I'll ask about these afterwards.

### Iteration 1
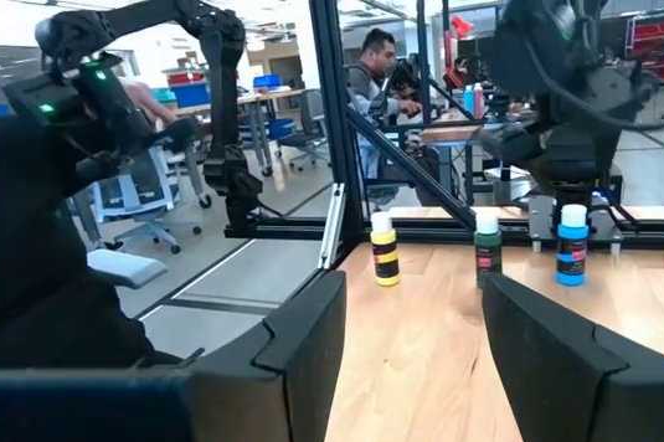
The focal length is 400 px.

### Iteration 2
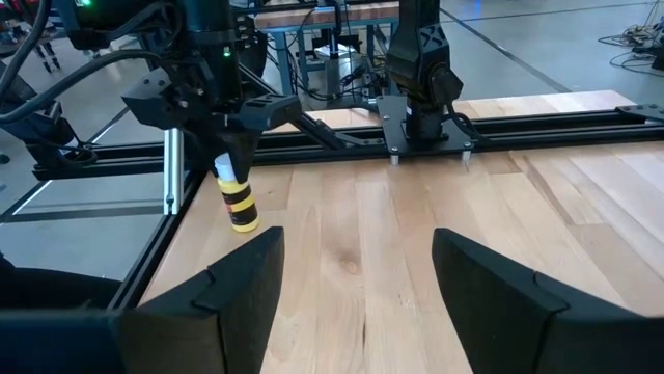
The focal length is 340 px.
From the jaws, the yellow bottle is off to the left as seen in the photo.
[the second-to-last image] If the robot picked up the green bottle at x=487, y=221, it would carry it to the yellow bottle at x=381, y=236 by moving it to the left in the frame.
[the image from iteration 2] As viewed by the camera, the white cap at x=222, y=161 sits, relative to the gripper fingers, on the left.
